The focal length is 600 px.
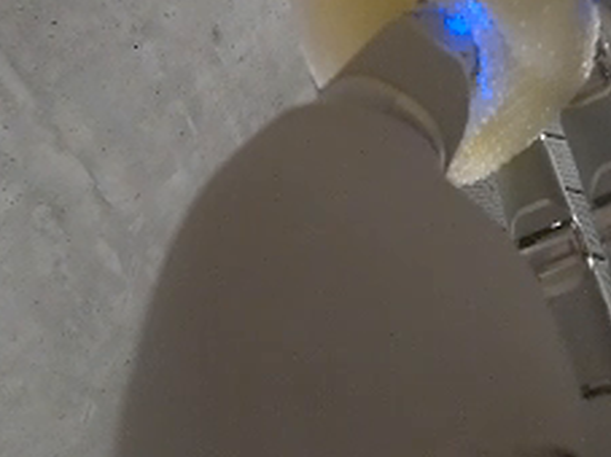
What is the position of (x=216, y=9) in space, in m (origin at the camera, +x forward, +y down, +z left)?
(1.144, -0.362, 0.145)

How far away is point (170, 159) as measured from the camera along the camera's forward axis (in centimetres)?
112.7

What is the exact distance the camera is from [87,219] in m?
1.025

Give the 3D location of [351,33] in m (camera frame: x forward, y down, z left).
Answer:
(0.114, -0.034, -0.010)

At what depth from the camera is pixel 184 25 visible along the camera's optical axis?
109.6 centimetres

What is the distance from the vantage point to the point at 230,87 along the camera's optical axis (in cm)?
119.9

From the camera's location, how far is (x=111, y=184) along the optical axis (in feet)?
3.436

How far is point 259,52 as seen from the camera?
1245 mm

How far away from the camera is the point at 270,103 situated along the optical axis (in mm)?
1292

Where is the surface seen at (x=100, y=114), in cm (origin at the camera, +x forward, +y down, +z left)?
(100.9, -16.0, 29.6)

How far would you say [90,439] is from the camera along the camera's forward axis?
110.1 centimetres

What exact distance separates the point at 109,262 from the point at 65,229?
0.301 ft

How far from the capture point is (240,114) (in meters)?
1.231
